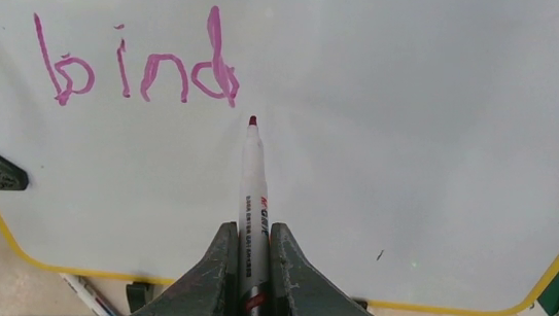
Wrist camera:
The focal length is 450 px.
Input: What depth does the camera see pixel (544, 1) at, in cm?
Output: 16.8 centimeters
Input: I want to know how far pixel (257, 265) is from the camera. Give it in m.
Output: 0.104 meters
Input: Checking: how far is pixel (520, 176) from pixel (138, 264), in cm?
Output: 23.8 centimeters
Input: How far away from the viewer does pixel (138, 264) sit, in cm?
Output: 29.9 centimeters
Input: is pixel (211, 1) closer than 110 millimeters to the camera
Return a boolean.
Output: false
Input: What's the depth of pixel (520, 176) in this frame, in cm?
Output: 22.3 centimeters
